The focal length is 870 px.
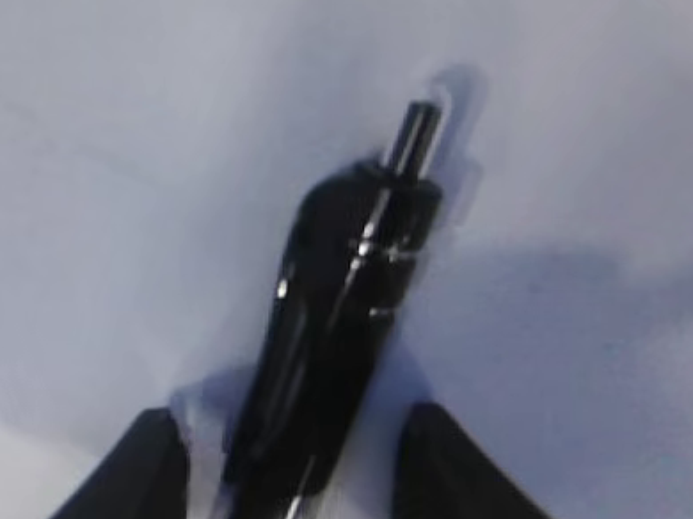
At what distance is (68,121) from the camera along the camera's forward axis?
106 mm

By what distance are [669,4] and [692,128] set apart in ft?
0.05

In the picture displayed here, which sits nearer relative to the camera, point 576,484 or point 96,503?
point 96,503

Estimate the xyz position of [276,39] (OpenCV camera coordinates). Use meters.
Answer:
(-0.008, -0.026, 0.102)

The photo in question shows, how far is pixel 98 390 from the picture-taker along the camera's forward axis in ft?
0.39

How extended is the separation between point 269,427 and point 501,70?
5.1 centimetres

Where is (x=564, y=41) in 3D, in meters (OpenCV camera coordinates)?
(0.025, -0.025, 0.101)

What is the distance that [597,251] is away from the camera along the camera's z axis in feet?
0.35

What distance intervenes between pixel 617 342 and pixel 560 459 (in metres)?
0.02

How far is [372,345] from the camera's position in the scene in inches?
4.12

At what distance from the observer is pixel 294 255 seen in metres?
0.10

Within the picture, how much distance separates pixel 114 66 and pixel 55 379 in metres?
0.04

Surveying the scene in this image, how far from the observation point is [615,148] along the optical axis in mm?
104

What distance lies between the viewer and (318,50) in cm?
10.2

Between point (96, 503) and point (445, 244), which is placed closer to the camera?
point (96, 503)

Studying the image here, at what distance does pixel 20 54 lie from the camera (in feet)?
0.34

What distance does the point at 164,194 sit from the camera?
0.11 metres

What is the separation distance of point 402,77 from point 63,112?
0.04 meters

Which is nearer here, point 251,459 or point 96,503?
point 96,503

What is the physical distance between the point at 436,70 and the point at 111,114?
0.04 m

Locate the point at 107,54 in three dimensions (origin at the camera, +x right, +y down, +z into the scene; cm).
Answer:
(-2.9, -2.5, 10.3)
